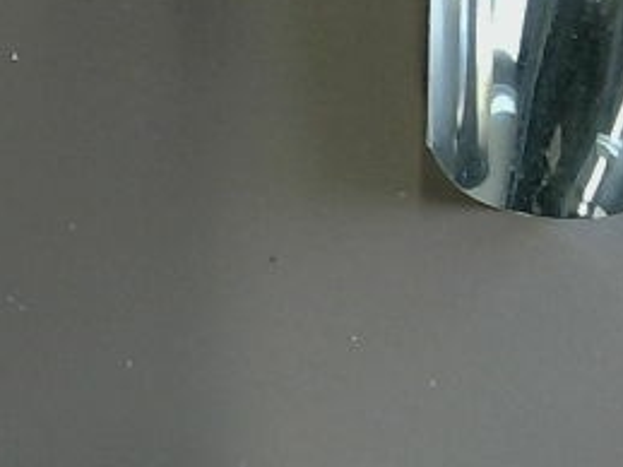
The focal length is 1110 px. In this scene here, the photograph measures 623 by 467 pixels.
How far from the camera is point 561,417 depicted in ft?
1.082

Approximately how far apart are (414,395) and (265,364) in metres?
0.045

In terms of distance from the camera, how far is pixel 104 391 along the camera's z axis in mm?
331

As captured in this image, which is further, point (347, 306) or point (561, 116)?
point (347, 306)

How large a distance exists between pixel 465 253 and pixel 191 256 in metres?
0.081

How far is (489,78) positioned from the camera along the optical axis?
30.6 cm

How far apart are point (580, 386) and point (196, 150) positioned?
13.3cm

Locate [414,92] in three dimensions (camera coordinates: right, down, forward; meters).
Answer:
(0.030, -0.041, 0.326)

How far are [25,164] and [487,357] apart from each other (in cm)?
14.8

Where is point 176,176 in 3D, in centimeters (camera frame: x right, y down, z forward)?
(-4.0, -1.7, 32.8)

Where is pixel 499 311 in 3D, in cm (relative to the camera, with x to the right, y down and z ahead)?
(5.5, 2.3, 32.9)

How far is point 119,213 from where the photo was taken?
328 millimetres

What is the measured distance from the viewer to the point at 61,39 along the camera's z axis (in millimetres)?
326

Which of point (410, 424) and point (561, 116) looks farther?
point (410, 424)

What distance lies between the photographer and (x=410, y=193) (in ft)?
1.075

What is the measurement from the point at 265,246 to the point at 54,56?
0.084 meters

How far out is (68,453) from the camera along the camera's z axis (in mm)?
332

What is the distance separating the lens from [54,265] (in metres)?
0.329

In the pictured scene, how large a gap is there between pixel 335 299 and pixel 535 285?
59 millimetres

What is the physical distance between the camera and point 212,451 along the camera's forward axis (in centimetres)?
33.1
